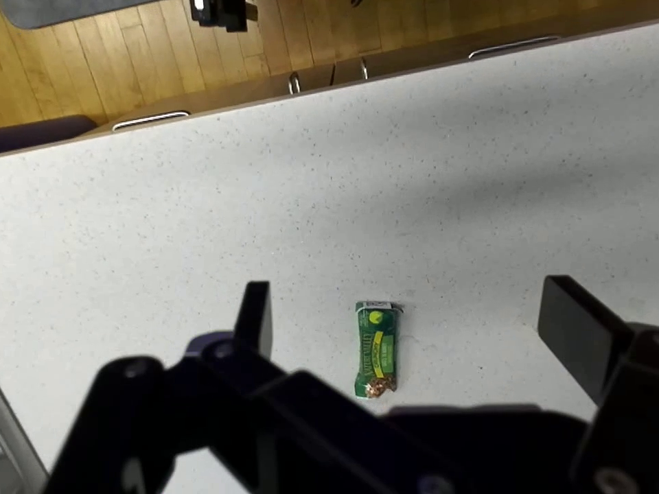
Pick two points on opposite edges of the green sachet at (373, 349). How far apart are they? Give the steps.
Real size ≈ 4.0 cm
Edges: (360, 349), (395, 349)
Size in pixels = 395 - 360 = 35 px
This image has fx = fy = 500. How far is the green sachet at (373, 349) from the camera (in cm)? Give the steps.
Depth = focal length * real size / size in pixels = 500 * 4.0 / 35 = 57.1 cm
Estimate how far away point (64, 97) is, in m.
1.48
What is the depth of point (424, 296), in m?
0.56
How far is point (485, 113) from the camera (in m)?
0.47
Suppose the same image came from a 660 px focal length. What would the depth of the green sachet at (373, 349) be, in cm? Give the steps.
Depth = focal length * real size / size in pixels = 660 * 4.0 / 35 = 75.4 cm
